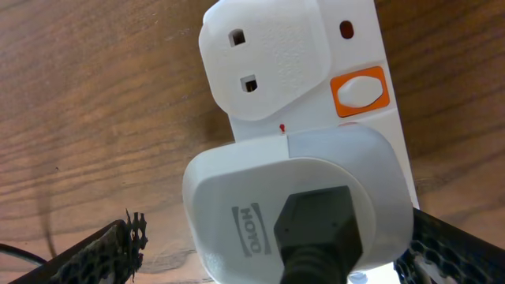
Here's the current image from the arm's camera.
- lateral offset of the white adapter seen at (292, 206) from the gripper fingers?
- About 1.1 cm right.
